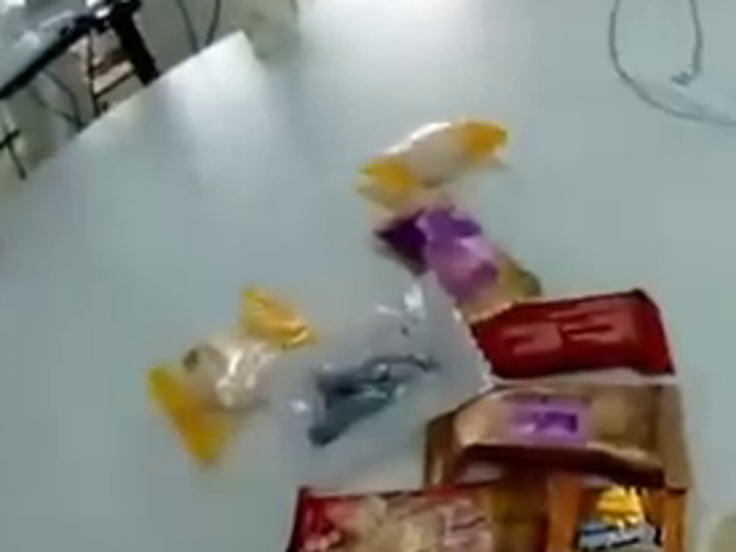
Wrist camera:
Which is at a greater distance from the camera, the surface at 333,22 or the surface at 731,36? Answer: surface at 333,22
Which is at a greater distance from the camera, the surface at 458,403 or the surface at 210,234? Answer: surface at 210,234
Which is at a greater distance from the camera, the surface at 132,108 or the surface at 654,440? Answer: surface at 132,108
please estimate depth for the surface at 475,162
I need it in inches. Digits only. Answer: 11.1
